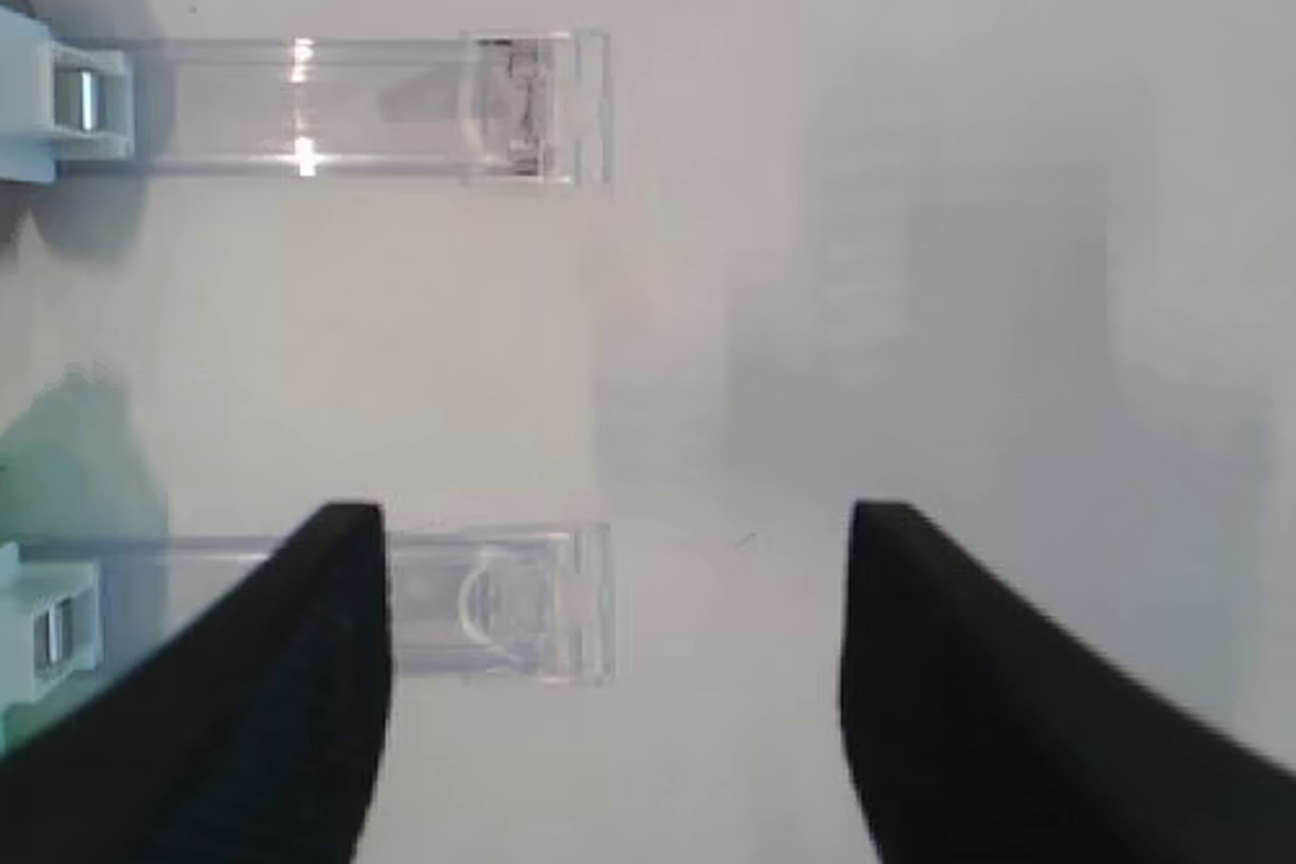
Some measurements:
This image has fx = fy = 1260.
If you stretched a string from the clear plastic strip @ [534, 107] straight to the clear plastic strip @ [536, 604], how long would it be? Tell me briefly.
I'd say 127 mm.
